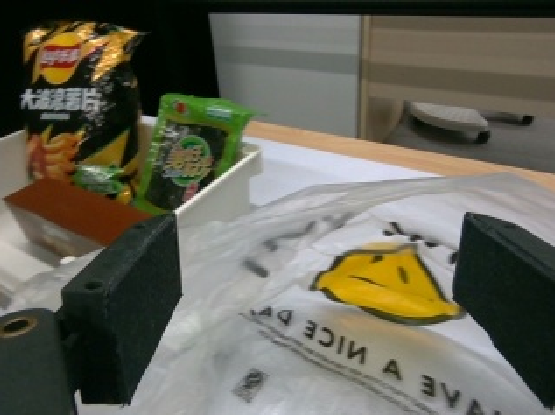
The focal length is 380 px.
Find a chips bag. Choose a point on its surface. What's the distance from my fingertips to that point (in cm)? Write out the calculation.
Where the fingertips would meet: at (314, 232), depth: about 11.2 cm
Chips bag: at (79, 102), depth: about 38.2 cm
Ahead = object depth - fingertip depth = 38.2 - 11.2 = 27.0 cm
Right of the fingertips: about -21.6 cm
Down from the fingertips: about -11.5 cm
Total distance = sqrt(ahead^2 + right^2 + down^2) = sqrt(27.0^2 + (-21.6)^2 + (-11.5)^2) = 36.4 cm
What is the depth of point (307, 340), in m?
0.27
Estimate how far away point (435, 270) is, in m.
0.23
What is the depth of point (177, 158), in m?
0.38
